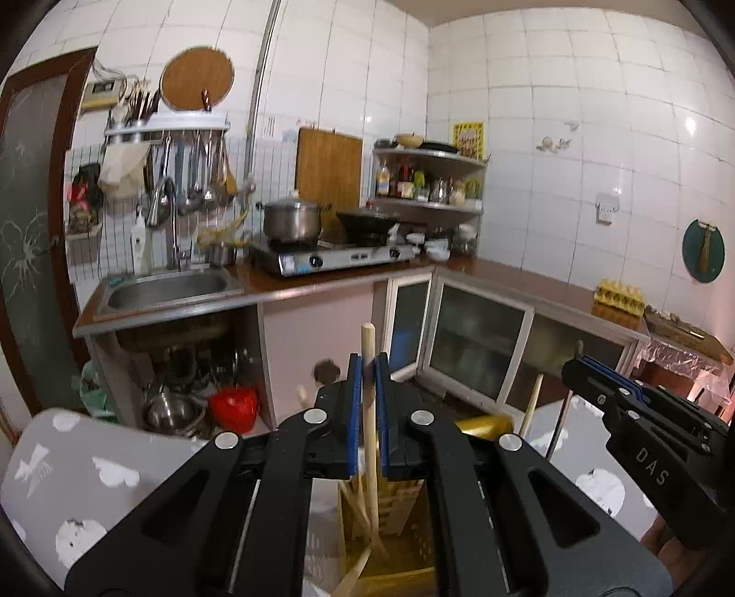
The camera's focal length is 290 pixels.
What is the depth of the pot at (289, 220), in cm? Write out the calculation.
Real span ≈ 16.8 cm
Opposite edges: (293, 199), (293, 242)
Span in the image = 242 − 199 = 43 px
Distance = focal length × real span ÷ span in the image = 290 × 16.8 ÷ 43 = 113.3 cm
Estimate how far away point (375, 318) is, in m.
1.309
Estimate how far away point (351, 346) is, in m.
1.272
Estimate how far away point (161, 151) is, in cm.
85.3
